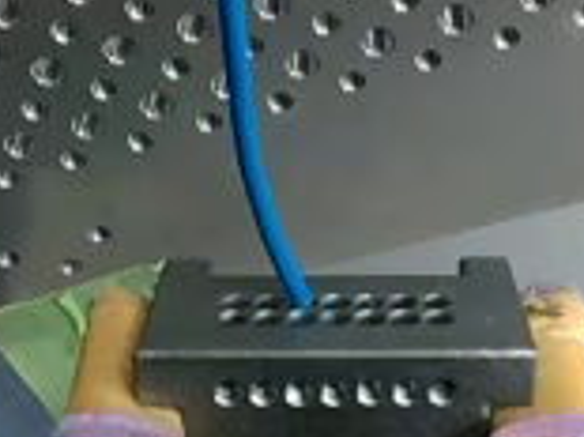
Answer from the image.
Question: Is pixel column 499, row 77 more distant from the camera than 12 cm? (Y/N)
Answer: Y

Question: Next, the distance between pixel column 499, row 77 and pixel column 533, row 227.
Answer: 7.4 cm

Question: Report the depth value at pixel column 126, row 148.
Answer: 30.4 cm

